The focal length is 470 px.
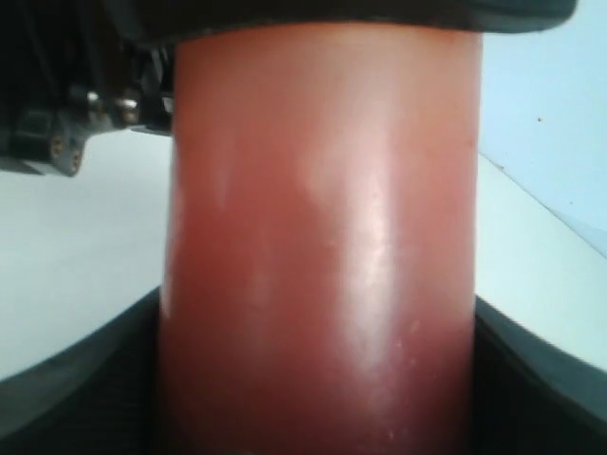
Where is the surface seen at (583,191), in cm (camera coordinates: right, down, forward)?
(21.4, -1.2, 35.9)

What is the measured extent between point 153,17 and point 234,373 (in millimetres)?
56

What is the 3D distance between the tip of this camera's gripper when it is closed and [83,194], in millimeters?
248

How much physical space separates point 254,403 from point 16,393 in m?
0.033

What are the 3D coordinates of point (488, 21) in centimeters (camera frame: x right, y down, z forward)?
(2.8, -2.8, 7.0)

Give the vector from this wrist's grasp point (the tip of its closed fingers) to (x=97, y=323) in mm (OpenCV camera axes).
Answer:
(-112, 29, 133)

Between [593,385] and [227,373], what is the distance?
0.180 feet

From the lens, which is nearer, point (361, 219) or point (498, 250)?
point (361, 219)

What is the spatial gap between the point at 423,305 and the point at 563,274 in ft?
1.087

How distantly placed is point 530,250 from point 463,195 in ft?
1.050

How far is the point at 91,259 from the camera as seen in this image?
281 mm

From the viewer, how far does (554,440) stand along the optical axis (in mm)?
65

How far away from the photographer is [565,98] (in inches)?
13.68

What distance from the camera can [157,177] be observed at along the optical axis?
34.0 centimetres

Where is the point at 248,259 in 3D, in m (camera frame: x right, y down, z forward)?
(-0.008, 0.008, 0.073)

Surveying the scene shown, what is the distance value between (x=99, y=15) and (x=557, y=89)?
358 mm

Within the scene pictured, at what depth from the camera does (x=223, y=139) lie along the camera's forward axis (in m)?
0.075

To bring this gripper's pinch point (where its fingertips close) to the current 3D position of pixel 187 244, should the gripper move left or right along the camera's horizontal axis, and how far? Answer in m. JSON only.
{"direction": "left", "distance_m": 0.021}

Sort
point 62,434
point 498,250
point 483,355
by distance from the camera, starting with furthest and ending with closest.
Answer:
1. point 498,250
2. point 483,355
3. point 62,434

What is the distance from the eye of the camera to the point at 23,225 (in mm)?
288

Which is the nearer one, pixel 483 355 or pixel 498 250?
pixel 483 355

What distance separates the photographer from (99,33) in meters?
0.078

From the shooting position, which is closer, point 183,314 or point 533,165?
point 183,314

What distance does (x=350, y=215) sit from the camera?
7.2cm

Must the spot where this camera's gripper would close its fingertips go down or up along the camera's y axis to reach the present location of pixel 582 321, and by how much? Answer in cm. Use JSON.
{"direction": "down", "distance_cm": 4.5}

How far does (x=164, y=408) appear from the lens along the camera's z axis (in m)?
0.085

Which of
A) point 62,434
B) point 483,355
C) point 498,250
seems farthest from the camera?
point 498,250
